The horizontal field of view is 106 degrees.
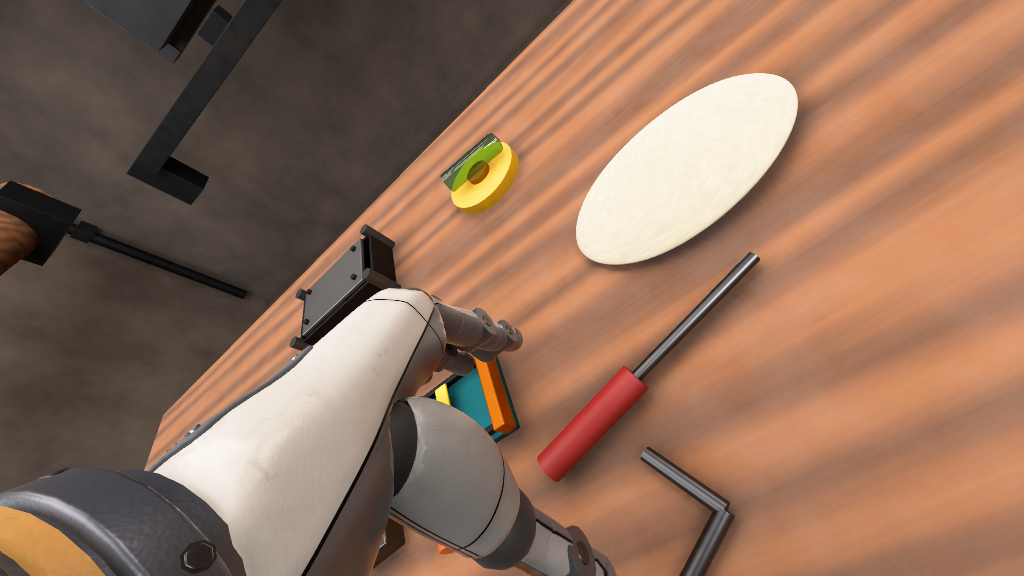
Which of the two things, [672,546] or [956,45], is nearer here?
[672,546]

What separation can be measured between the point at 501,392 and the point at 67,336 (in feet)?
9.62

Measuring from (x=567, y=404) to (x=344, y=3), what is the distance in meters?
2.54

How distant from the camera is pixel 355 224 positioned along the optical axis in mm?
710

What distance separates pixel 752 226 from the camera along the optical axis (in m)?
0.27

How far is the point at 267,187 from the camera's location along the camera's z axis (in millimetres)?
2583

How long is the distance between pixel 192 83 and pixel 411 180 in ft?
4.04

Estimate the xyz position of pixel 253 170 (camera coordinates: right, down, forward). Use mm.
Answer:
(-1658, -753, 2485)

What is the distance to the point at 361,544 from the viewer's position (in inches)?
2.80

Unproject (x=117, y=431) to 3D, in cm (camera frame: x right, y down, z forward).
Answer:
(-202.0, 73.5, 198.3)

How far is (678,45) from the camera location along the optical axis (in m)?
0.40

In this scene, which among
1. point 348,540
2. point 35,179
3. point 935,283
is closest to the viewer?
point 348,540

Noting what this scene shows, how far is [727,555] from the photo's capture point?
0.673 ft

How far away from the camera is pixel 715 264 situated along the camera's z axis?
0.904 feet

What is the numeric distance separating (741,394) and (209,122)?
293.5cm

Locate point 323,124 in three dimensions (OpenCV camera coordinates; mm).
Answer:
(-1176, -1020, 2416)

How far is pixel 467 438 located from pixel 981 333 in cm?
25.0

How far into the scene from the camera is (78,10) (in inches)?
70.51

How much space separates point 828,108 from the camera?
10.80 inches

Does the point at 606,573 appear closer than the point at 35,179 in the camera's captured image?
Yes

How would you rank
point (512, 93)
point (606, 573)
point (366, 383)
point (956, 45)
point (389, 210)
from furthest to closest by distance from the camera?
point (389, 210) > point (512, 93) > point (956, 45) > point (606, 573) > point (366, 383)

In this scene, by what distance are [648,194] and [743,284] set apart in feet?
0.34

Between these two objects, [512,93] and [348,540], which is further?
[512,93]
